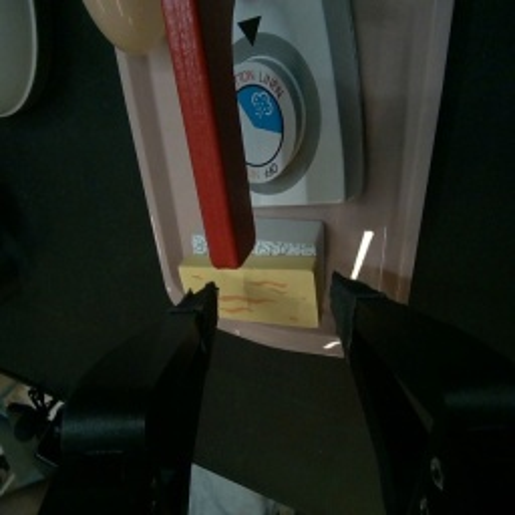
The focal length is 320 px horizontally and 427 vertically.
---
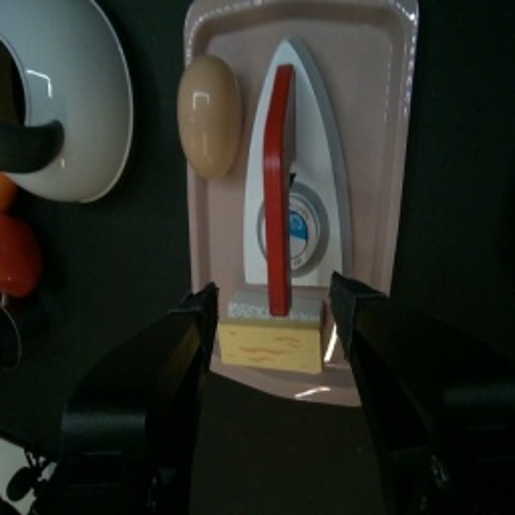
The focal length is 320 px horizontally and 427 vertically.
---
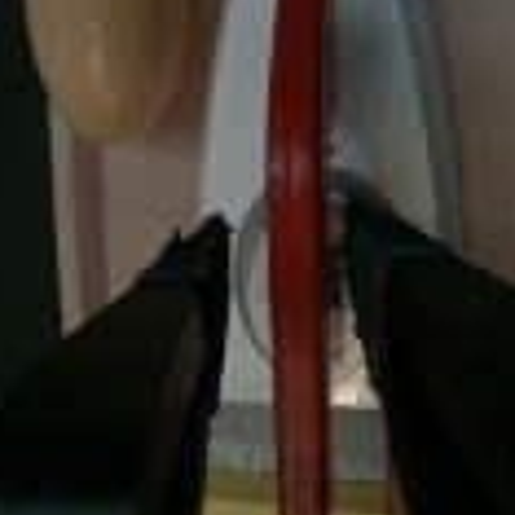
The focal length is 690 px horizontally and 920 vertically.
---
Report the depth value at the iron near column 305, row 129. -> 12 cm
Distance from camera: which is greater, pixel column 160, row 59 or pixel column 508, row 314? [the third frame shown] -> pixel column 160, row 59
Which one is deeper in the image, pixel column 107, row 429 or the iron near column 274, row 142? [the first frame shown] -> the iron near column 274, row 142
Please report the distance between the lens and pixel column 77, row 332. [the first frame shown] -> 30 cm
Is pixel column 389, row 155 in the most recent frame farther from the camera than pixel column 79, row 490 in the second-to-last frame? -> yes
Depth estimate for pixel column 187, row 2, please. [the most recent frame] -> 17 cm
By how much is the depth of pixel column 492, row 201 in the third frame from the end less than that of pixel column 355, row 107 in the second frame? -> 7 cm
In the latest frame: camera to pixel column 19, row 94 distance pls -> 22 cm
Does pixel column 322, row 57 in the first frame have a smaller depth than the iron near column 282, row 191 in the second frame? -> yes
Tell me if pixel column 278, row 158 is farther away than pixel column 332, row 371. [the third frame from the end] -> no
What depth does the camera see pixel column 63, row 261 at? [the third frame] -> 22 cm
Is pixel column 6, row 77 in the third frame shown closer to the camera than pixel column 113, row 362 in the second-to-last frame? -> no
